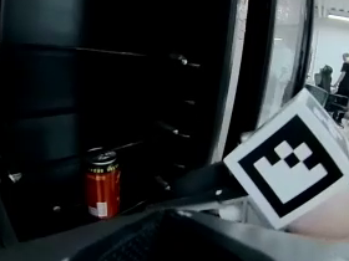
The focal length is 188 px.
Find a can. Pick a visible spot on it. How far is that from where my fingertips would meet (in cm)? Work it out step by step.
Where the fingertips would meet: at (172, 206), depth ≈ 11.0 cm
Can: at (103, 184), depth ≈ 29.0 cm
Forward = object depth - fingertip depth = 29.0 - 11.0 = 18.0 cm
Right of the fingertips ≈ -9.8 cm
Down from the fingertips ≈ 5.1 cm
Distance = √(forward² + right² + down²) = √(18.0² + (-9.8)² + 5.1²) = 21.1 cm
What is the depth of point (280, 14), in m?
0.344
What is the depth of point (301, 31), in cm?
45.2
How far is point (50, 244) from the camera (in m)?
0.060
